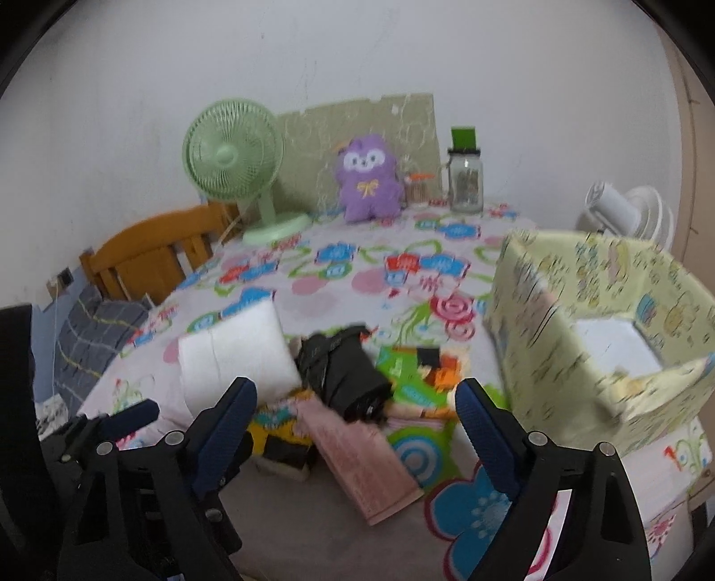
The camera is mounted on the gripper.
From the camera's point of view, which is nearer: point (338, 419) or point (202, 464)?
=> Point (202, 464)
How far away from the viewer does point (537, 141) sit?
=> 51 centimeters
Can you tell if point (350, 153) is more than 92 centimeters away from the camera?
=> Nope
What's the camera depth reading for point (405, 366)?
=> 20 centimeters
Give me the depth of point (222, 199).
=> 49 centimeters
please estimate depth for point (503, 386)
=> 19 centimeters
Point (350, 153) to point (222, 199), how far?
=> 29 centimeters
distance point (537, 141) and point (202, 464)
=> 84 centimeters
